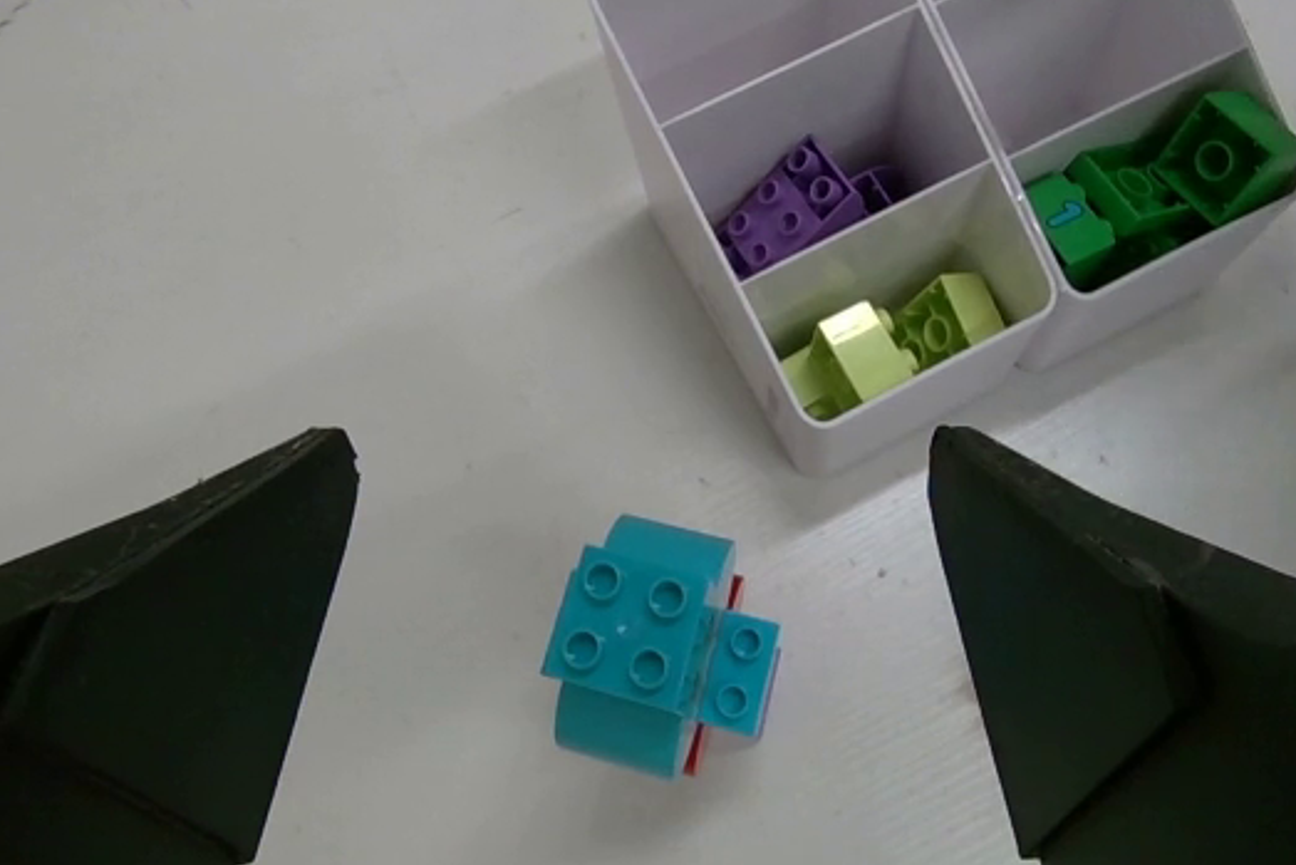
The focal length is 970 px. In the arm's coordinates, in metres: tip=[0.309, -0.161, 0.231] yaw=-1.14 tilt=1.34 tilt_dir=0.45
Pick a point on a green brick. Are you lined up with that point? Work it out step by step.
Green brick: at (1235, 157)
Going straight down, the gripper lands at: (686, 572)
Error right in the picture ≈ 0.176 m
Error up in the picture ≈ 0.137 m
Picture right, in the arm's axes = (cos(yaw), sin(yaw)) = (cos(-1.14), sin(-1.14)) = (0.418, -0.909)
Picture up, in the arm's axes = (-sin(yaw), cos(yaw)) = (0.909, 0.418)
Move = error right × picture right + error up × picture up = 0.176 × (0.418, -0.909) + 0.137 × (0.909, 0.418) = (0.198, -0.103) m
Target = tip + move = (0.309, -0.161) + (0.198, -0.103) = (0.507, -0.264) m
Distance to move = √(0.198² + (-0.103)²) = 0.223 m
Lined up (within 0.02 m)? 0.223 ≥ 0.02, so no
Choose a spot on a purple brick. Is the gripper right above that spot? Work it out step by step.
Purple brick: at (804, 199)
Going straight down, the gripper lands at: (686, 572)
Error right in the picture ≈ 0.038 m
Error up in the picture ≈ 0.142 m
Picture right, in the arm's axes = (cos(yaw), sin(yaw)) = (cos(-1.14), sin(-1.14)) = (0.418, -0.909)
Picture up, in the arm's axes = (-sin(yaw), cos(yaw)) = (0.909, 0.418)
Move = error right × picture right + error up × picture up = 0.038 × (0.418, -0.909) + 0.142 × (0.909, 0.418) = (0.145, 0.025) m
Target = tip + move = (0.309, -0.161) + (0.145, 0.025) = (0.454, -0.136) m
Distance to move = √(0.145² + 0.025²) = 0.147 m
Lined up (within 0.02 m)? 0.147 ≥ 0.02, so no
